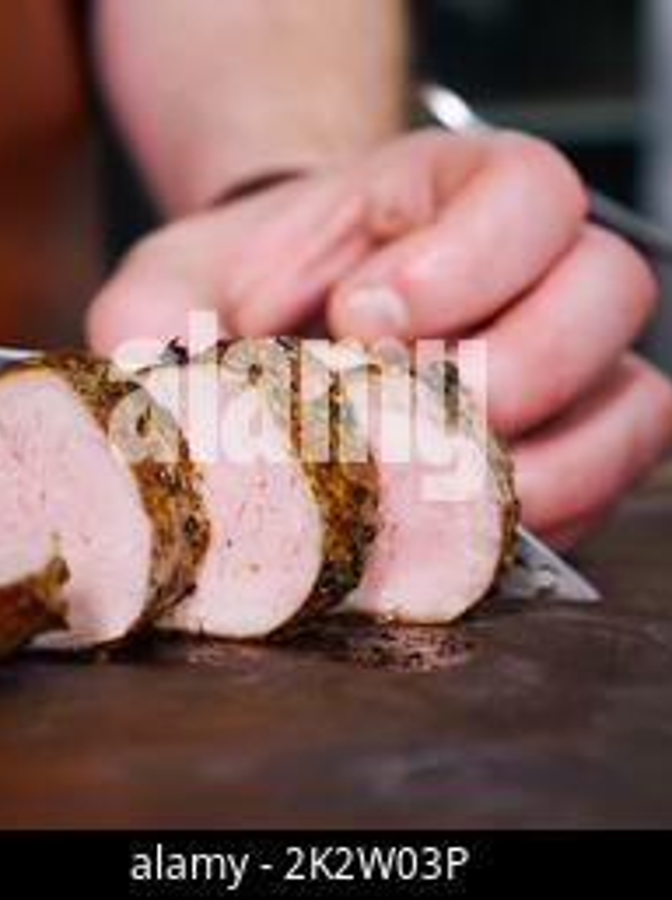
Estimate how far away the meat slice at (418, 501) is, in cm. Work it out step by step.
Edges: (436, 341), (420, 624)
Physical size ≈ 4.6 cm
Apparent size = √((436 - 420)² + (624 - 341)²) = 283 px
Focal length ≈ 2380 px
Distance from the camera = focal length · physical size / apparent size = 2380 · 4.6 / 283 = 38.7 cm
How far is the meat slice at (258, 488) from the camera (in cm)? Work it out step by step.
Edges: (258, 337), (258, 638)
Physical size ≈ 4.8 cm
Apparent size = 638 - 337 = 301 px
Distance from the camera = focal length · physical size / apparent size = 2380 · 4.8 / 301 = 38.0 cm
